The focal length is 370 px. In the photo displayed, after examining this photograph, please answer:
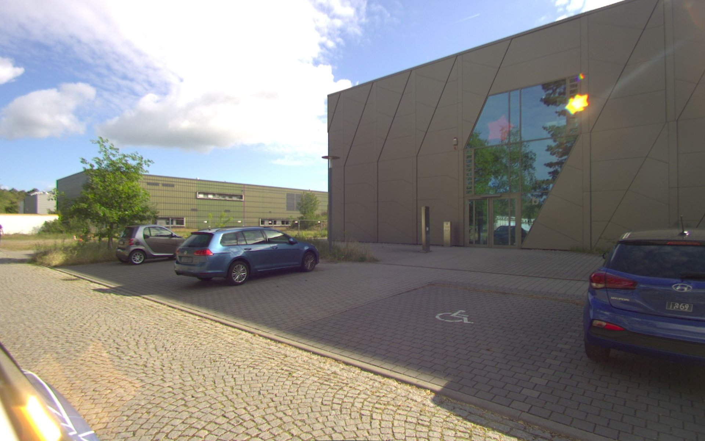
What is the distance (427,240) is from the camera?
16.6 m

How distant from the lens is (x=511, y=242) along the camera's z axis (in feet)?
56.9

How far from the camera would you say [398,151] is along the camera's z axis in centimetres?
2149

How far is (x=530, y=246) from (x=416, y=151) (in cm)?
775

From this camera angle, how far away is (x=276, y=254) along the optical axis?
1047 cm

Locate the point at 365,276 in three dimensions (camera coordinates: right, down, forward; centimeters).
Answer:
(53, 157, 1029)

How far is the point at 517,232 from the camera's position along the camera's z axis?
17159 millimetres

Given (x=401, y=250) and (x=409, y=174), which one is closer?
(x=401, y=250)

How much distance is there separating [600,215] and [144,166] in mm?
20696

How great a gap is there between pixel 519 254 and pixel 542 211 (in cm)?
292

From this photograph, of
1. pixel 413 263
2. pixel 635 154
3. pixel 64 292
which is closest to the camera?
pixel 64 292

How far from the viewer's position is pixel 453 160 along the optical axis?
1924 cm

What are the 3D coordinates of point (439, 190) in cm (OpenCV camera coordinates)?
(499, -148, 1974)

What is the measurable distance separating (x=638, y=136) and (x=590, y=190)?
2511 mm

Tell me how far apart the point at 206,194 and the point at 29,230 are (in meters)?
33.5

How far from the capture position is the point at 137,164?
57.6 feet

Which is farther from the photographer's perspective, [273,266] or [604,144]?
[604,144]

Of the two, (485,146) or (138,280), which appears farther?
(485,146)

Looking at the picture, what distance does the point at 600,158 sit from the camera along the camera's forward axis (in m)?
15.1

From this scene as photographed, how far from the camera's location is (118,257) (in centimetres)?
1486

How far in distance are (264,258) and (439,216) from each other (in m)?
12.1

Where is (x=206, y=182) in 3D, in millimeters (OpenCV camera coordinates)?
(-28980, -7395, 75336)

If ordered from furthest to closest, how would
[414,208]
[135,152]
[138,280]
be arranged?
[414,208], [135,152], [138,280]
